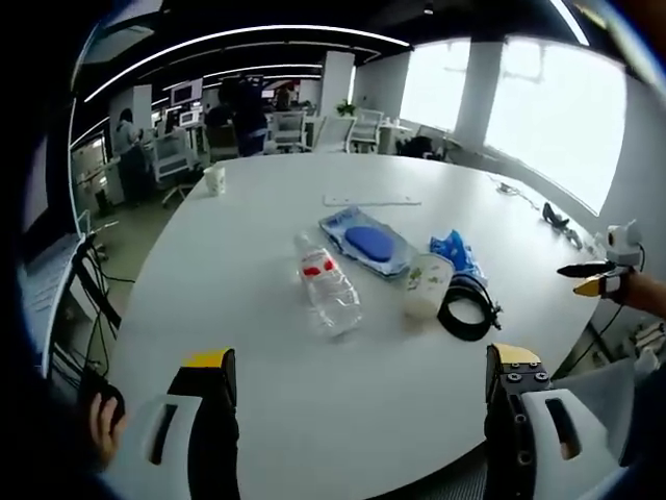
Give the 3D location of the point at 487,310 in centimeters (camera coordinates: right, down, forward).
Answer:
(22.6, 9.1, 31.3)

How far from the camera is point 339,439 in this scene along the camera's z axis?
0.566 ft

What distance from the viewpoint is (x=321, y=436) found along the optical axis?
6.77 inches

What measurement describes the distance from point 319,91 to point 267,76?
1.40 m

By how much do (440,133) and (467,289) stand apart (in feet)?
9.46

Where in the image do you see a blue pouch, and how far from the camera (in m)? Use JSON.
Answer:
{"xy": [364, 242], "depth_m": 0.426}

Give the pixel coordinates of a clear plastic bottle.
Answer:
(328, 290)

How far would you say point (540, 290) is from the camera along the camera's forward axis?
38.5 cm

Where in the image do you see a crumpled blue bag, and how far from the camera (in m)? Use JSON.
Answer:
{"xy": [454, 249], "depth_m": 0.429}

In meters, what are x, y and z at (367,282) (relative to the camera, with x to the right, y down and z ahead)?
(0.024, 0.043, 0.360)

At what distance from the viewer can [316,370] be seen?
0.24 metres

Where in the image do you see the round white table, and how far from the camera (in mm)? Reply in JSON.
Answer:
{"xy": [250, 344], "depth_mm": 247}

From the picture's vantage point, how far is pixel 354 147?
3.13 m

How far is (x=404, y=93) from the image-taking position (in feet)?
11.40

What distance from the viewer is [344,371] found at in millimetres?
239

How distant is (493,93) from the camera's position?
179.9 centimetres

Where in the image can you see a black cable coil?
(468,307)

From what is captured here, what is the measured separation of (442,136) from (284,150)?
2121 millimetres

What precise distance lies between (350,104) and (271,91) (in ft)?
8.73

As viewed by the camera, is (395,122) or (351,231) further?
(395,122)

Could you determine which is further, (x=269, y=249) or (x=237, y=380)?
(x=269, y=249)

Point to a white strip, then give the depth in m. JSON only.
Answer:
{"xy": [372, 200], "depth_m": 0.611}

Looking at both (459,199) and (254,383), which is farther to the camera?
(459,199)
